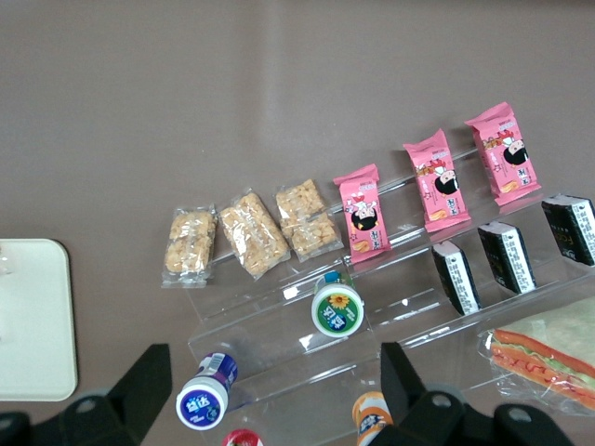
- What's the camera depth reading for the point at (220, 61)? Answer in inches. Return JSON.
- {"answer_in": 20.5}
- distance camera the point at (483, 74)
Answer in inches. Return JSON.
- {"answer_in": 19.9}
- Determine the distance from the point at (114, 222) to the green gum at (337, 308). Answer in inches. Return JSON.
- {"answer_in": 15.0}
